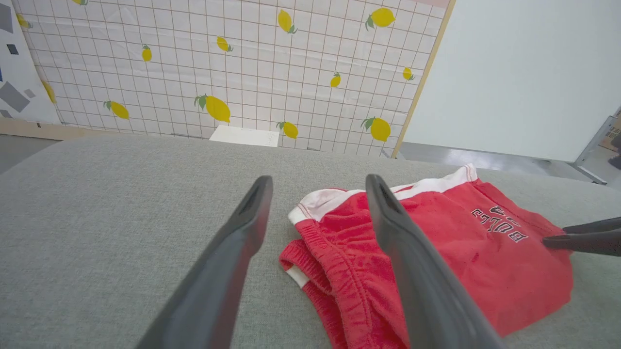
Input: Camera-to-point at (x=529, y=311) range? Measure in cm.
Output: Roughly 17.0 cm.
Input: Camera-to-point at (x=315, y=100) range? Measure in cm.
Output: Roughly 79.7 cm.
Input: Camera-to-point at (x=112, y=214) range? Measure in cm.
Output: Roughly 20.7 cm.
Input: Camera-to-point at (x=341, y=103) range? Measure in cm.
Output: Roughly 80.8 cm.
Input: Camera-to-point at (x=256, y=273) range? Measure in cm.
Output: Roughly 17.8 cm.
